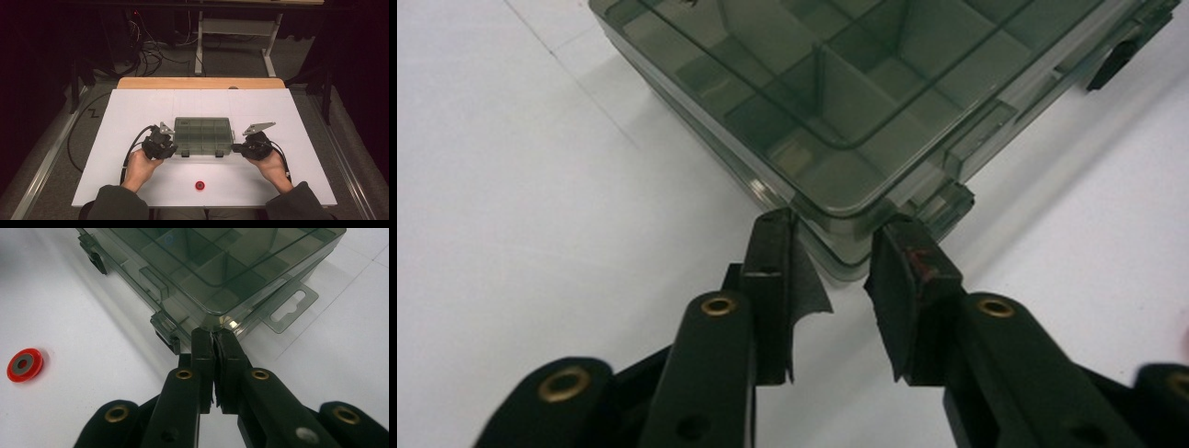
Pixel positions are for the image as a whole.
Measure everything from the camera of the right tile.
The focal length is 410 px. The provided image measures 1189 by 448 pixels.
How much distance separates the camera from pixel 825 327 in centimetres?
14.8

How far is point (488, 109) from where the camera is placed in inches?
7.28

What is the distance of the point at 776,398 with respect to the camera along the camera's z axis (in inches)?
5.54

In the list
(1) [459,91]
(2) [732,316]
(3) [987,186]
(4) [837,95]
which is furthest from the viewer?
(1) [459,91]

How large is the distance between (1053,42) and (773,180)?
10.2 centimetres

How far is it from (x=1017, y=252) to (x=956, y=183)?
67 mm

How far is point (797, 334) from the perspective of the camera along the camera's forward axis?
0.148 meters

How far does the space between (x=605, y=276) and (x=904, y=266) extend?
123 mm

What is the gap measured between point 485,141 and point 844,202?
17.6 cm

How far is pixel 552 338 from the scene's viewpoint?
0.490 ft

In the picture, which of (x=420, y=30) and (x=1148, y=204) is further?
(x=420, y=30)

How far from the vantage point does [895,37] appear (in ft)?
0.577

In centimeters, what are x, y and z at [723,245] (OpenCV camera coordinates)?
(-2.8, 0.8, 16.0)

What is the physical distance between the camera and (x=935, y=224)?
0.373 ft

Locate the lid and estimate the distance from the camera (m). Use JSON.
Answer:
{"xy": [837, 85], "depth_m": 0.140}

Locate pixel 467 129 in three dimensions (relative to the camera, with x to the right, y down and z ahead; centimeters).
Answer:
(-14.8, -4.3, 18.1)

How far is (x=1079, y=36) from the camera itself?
0.132 meters

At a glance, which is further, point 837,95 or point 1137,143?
point 1137,143
